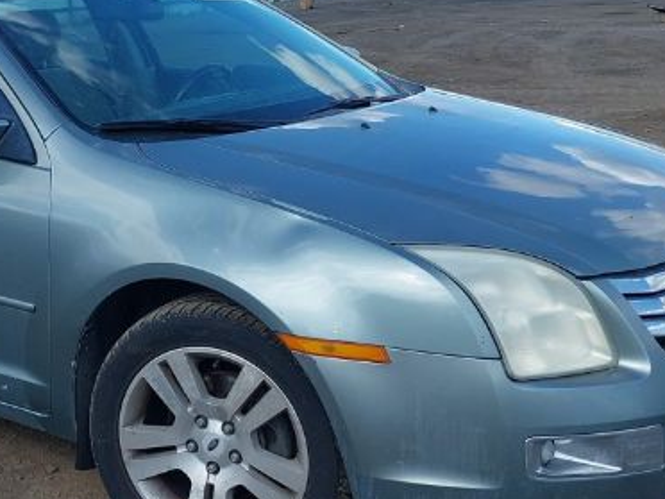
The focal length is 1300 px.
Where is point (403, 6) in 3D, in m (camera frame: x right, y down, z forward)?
(1.71, -5.96, 32.16)

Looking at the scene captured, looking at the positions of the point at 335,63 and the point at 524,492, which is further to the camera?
the point at 335,63

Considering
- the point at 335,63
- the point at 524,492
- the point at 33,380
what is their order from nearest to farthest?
the point at 524,492 < the point at 33,380 < the point at 335,63

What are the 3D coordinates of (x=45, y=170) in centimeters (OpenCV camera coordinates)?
(-82, -22, 365)

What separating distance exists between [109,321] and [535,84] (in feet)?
38.6

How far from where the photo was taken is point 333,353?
318cm

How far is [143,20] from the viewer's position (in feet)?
14.2

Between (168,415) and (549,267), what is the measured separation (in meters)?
1.13

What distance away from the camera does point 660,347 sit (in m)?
3.28

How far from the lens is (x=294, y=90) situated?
4.34 m

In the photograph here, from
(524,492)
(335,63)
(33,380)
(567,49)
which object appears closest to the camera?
(524,492)

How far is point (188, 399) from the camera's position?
3476 millimetres

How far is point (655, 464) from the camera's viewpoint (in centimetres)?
327

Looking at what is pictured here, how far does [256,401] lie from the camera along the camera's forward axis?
3.38 m

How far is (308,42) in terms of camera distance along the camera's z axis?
4860 millimetres

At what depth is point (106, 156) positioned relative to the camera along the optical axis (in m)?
3.60

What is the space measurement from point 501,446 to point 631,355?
1.29 ft

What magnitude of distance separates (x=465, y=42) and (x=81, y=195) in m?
18.0

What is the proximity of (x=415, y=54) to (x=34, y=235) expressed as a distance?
16.1m

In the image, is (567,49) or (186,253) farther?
(567,49)

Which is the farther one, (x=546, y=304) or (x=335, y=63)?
(x=335, y=63)

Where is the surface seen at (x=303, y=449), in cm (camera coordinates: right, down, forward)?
(-8, 51, 332)

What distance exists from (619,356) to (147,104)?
158cm
